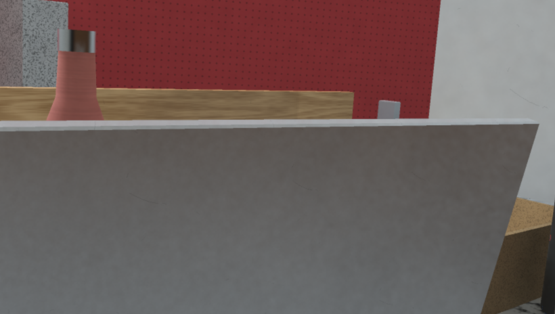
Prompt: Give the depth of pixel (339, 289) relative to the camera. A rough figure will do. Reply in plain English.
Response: The camera is 298 mm from pixel (339, 289).

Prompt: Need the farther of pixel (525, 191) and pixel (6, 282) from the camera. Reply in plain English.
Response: Probably pixel (525, 191).

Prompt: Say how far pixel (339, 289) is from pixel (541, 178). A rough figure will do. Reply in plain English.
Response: The distance is about 907 mm.

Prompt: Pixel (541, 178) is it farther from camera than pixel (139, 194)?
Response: yep

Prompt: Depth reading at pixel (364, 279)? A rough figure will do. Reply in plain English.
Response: Its depth is about 305 mm.

